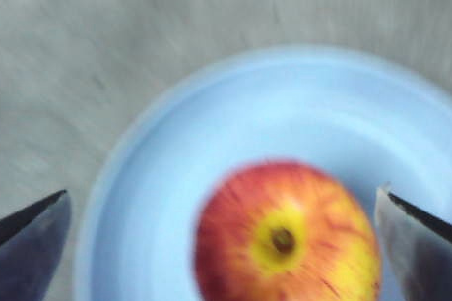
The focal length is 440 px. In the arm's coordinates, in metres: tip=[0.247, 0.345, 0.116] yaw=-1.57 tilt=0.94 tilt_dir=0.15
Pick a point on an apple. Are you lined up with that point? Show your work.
Apple: at (286, 260)
Where the gripper would land if lowered straight down: (241, 227)
Gap right in the image ≈ 0.014 m
Gap up in the image ≈ -0.011 m
Image right, in the arm's axes = (cos(yaw), sin(yaw)) = (cos(-1.57), sin(-1.57)) = (0.001, -1.000)
Image up, in the arm's axes = (-sin(yaw), cos(yaw)) = (1.000, 0.001)
Move = gap right × image right + gap up × image up = 0.014 × (0.001, -1.000) + (-0.011) × (1.000, 0.001) = (-0.011, -0.014) m
Target = tip + move = (0.247, 0.345) + (-0.011, -0.014) = (0.236, 0.331) m
Distance to move = √((-0.011)² + (-0.014)²) = 0.018 m
Lined up (within 0.02 m)? 0.018 < 0.02, so yes
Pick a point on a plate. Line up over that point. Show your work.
Plate: at (203, 138)
Where the gripper would land if lowered straight down: (241, 227)
Gap right in the image ≈ -0.034 m
Gap up in the image ≈ 0.077 m
Image right, in the arm's axes = (cos(yaw), sin(yaw)) = (cos(-1.57), sin(-1.57)) = (0.001, -1.000)
Image up, in the arm's axes = (-sin(yaw), cos(yaw)) = (1.000, 0.001)
Move = gap right × image right + gap up × image up = -0.034 × (0.001, -1.000) + 0.077 × (1.000, 0.001) = (0.077, 0.034) m
Target = tip + move = (0.247, 0.345) + (0.077, 0.034) = (0.324, 0.379) m
Distance to move = √(0.077² + 0.034²) = 0.084 m
Already lined up (within 0.02 m)? 0.084 ≥ 0.02, so no
